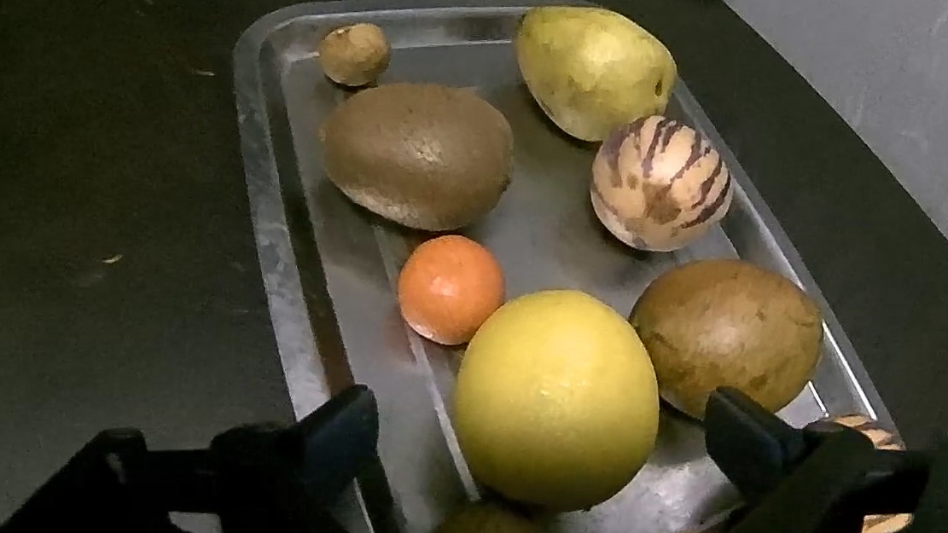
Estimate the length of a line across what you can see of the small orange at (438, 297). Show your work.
True size ≈ 3.3 cm
Edge pixels: (411, 327), (484, 248)
Size in the image = √((484 − 411)² + (327 − 248)²) = 108 px
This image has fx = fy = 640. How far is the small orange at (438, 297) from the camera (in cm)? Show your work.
Distance from the camera = focal length × true size ÷ size in the image = 640 × 3.3 ÷ 108 = 19.6 cm
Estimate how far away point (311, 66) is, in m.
0.252
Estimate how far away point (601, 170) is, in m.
0.229
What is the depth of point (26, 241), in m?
0.170
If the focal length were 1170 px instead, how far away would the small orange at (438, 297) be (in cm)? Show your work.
Distance from the camera = focal length × true size ÷ size in the image = 1170 × 3.3 ÷ 108 = 35.8 cm
